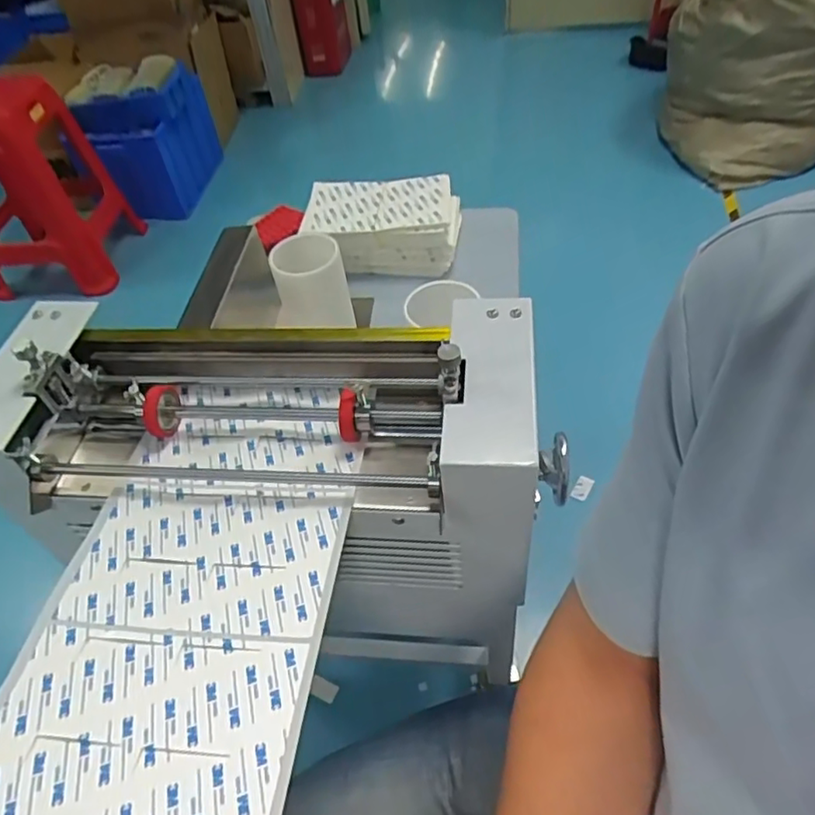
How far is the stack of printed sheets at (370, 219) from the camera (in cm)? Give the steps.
Opposite edges: (299, 233), (461, 222)
Physical span ≈ 26.1 cm
Span in pixels = √((461 − 299)² + (233 − 222)²) = 162 px
Focal length ≈ 620 px
Depth = focal length × physical span ÷ span in pixels = 620 × 26.1 ÷ 162 = 99.9 cm
